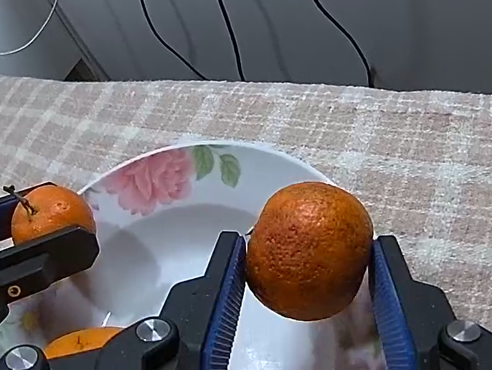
**Question:** From the camera's view, is it untrue that the darker tangerine near <310, 260> is not to the left of the stemmed tangerine near <52, 220>?
**Answer:** No.

**Question:** Suppose a tracker confused the two and placed the darker tangerine near <310, 260> at the stemmed tangerine near <52, 220>'s location. In the image, is its error toward the right or left?
**Answer:** Left.

